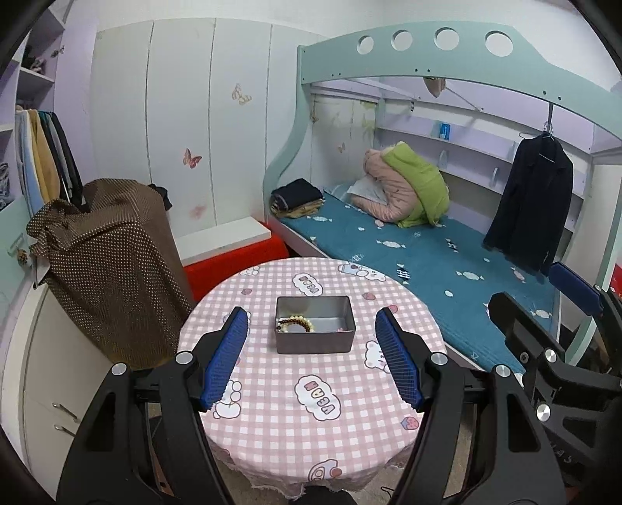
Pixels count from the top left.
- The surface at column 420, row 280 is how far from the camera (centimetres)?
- About 105.8 centimetres from the camera.
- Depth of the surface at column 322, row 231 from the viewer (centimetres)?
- The camera is 144.5 centimetres from the surface at column 322, row 231.
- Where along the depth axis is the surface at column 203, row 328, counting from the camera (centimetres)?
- The camera is 45.7 centimetres from the surface at column 203, row 328.
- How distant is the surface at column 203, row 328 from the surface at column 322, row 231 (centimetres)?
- Best guess: 107.1 centimetres.
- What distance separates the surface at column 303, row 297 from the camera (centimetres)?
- The depth is 46.5 centimetres.
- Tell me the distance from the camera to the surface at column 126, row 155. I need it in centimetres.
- The depth is 98.9 centimetres.
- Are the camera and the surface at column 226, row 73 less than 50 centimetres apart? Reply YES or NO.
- NO
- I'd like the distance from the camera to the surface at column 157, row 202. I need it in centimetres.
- Somewhere near 87.7 centimetres.
